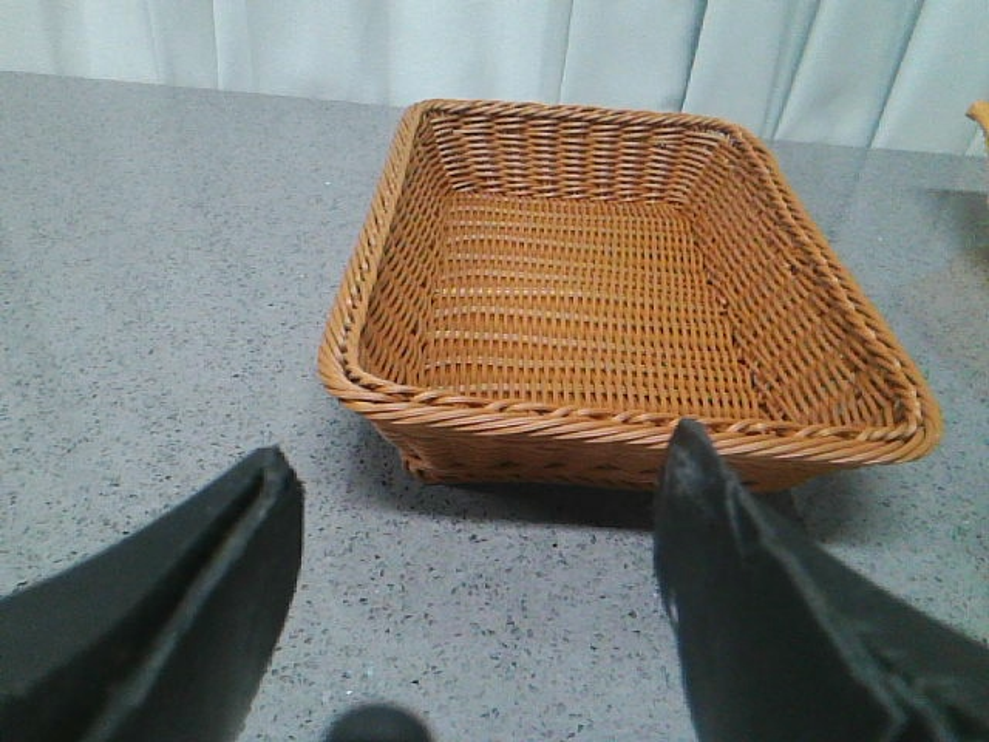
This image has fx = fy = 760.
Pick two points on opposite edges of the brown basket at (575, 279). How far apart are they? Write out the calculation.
True size ~ 24.1 cm
Opposite edges: (341, 288), (871, 304)
Apparent size = sqrt((871 - 341)**2 + (304 - 288)**2) = 530 px
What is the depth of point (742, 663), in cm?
8.8
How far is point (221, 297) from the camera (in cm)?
43.1
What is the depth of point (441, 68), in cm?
70.2
